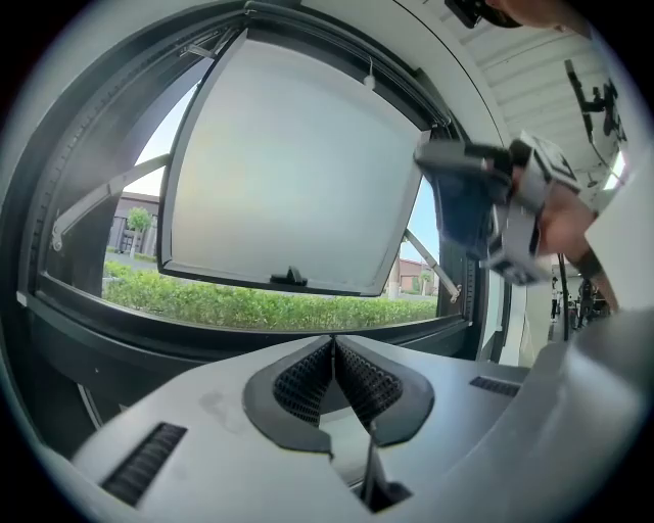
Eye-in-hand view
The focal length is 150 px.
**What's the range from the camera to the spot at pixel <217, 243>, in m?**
Looks like 0.37 meters.

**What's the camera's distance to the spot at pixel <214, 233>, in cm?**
Roughly 36 centimeters from the viewpoint.

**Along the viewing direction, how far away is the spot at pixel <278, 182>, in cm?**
It's 39 centimeters away.

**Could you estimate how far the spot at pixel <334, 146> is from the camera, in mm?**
Approximately 419 millimeters.

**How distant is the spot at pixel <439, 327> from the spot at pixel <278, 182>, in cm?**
Close to 52 centimeters.

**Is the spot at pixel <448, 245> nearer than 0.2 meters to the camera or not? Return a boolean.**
False

